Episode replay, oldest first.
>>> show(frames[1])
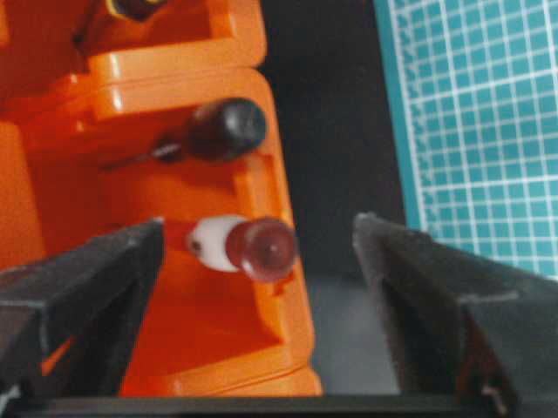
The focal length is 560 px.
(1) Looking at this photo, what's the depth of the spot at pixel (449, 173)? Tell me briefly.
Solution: Looks like 0.307 meters.
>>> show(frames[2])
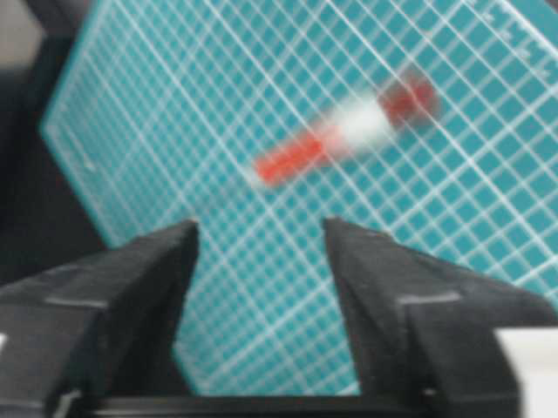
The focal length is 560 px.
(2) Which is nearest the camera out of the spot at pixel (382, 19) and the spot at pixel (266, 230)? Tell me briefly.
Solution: Looks like the spot at pixel (382, 19).
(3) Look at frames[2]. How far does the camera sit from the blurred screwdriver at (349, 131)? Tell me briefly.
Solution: 0.259 meters, roughly.
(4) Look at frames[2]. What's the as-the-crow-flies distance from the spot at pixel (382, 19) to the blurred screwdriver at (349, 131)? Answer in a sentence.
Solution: It's about 0.051 meters.
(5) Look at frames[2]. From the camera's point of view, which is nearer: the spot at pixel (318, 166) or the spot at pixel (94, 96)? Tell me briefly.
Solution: the spot at pixel (318, 166)
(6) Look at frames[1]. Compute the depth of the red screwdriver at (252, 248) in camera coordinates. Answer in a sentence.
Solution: It's roughly 0.155 meters from the lens.
